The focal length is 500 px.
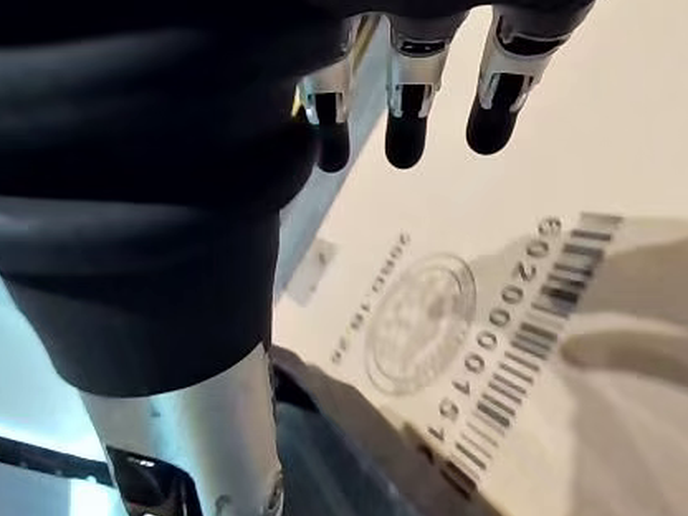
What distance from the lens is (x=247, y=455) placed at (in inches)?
2.80

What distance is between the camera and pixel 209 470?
0.222 ft

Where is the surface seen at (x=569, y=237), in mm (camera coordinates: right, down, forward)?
(68, -6, 153)

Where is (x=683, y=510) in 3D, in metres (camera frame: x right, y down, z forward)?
(0.066, 0.049, 0.098)

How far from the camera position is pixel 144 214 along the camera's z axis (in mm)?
50

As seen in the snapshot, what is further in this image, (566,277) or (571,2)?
(566,277)

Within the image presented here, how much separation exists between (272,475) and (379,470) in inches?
2.67

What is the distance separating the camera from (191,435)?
0.210 feet

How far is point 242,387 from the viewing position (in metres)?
0.066

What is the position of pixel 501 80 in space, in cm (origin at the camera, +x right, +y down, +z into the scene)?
(3.6, -4.1, 11.7)

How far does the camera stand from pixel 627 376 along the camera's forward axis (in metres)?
0.119

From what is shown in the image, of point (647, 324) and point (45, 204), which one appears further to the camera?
point (647, 324)

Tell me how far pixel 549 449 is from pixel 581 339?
0.095ft

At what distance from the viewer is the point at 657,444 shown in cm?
10.7

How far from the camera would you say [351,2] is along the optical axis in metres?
0.065

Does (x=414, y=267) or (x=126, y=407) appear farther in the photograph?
(x=414, y=267)

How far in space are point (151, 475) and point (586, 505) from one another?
0.096 meters

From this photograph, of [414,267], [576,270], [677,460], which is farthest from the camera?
[414,267]

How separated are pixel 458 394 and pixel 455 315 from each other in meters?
0.030

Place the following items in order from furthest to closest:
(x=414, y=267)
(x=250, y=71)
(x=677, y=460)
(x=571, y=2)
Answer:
(x=414, y=267)
(x=677, y=460)
(x=571, y=2)
(x=250, y=71)

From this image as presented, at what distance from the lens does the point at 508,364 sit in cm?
14.8

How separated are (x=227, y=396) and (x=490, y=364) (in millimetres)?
108
